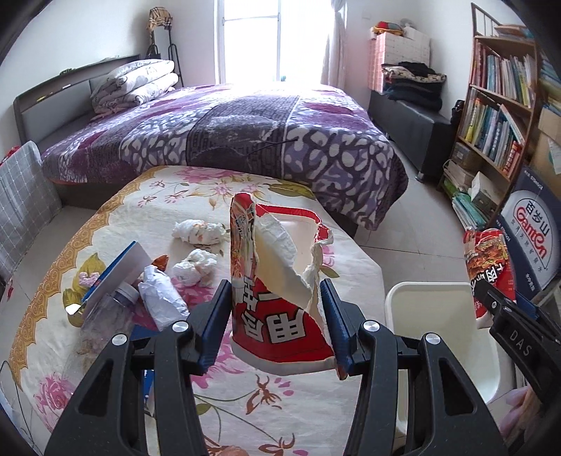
Find the distance between the floral tablecloth at pixel (245, 396) and the spot at (386, 193).
Answer: 53.1 centimeters
Find the distance between the crushed plastic bottle at pixel (107, 317) and the blue-edged book at pixel (116, 274).
Answer: 5.7 centimeters
Find the distance between the purple bed at pixel (228, 133) and the spot at (169, 188).
Answer: 20.3 centimeters
Find the distance between the spot at (176, 335) and the spot at (288, 171).
Answer: 48.5 centimeters
Find the distance between the spot at (318, 205) and the spot at (305, 205).
Answer: 4.8 centimeters
In this picture, how far from the camera is the blue-edged book at pixel (116, 274)?
Answer: 21.6 centimeters
Guess how far the purple bed at pixel (228, 133) is from the lens.
Answer: 49.8 centimeters
